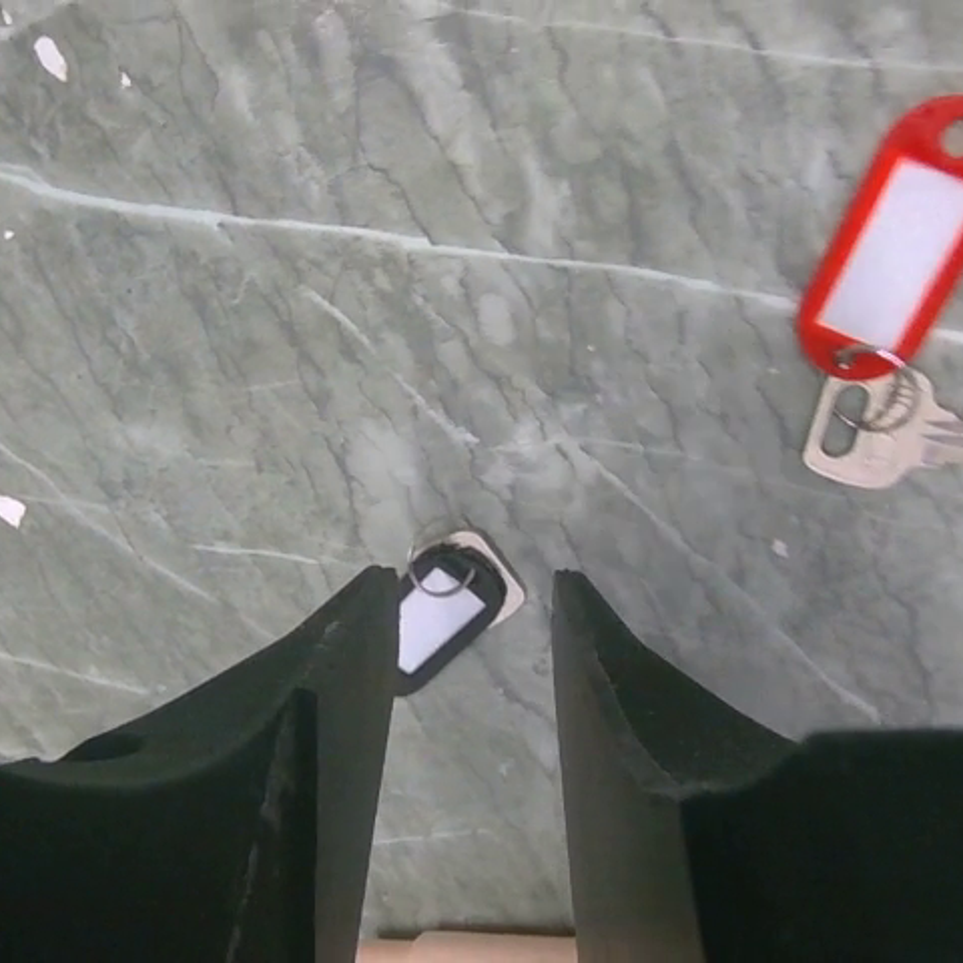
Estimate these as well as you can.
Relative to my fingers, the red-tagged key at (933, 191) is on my right.
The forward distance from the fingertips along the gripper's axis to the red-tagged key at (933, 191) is 4.6 centimetres.
